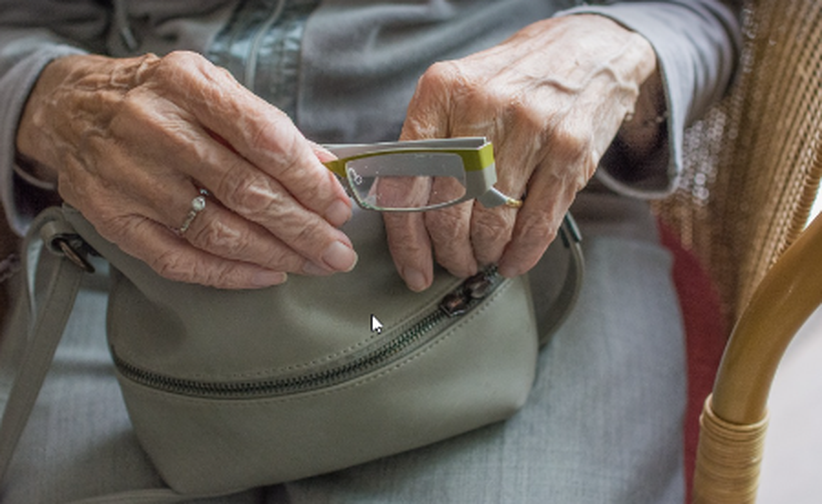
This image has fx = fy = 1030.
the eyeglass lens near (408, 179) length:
1.9 inches.
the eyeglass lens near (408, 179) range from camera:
17.3 inches.
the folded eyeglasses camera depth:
16.7 inches.
